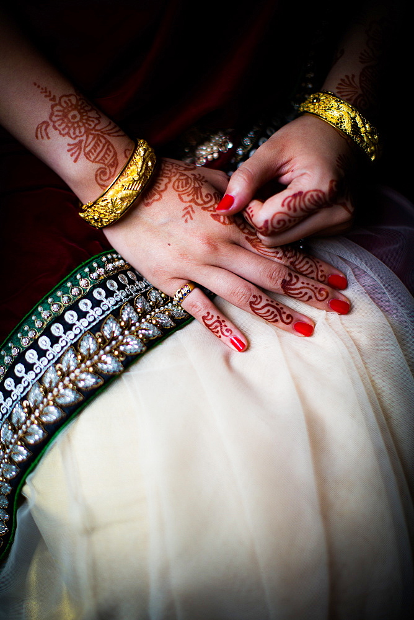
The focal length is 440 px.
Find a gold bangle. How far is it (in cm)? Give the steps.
Position in the image: (122, 188)
Endpoints: (92, 225), (153, 150)
Apparent span = √((153 − 92)² + (225 − 150)²) = 97 px
True span ≈ 6.3 cm
Distance = focal length × true span ÷ apparent span = 440 × 6.3 ÷ 97 = 28.6 cm
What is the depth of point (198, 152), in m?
0.328
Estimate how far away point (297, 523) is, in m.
0.210
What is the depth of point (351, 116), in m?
0.307
